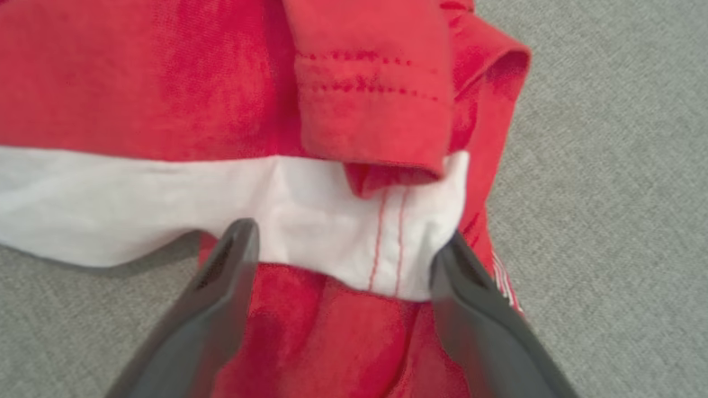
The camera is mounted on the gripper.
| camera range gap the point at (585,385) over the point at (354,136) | 6.4 cm. |
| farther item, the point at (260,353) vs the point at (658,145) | The point at (658,145). |
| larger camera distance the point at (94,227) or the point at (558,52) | The point at (558,52). |
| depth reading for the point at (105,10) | 8.7 cm. |
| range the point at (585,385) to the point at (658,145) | 9.9 cm. |
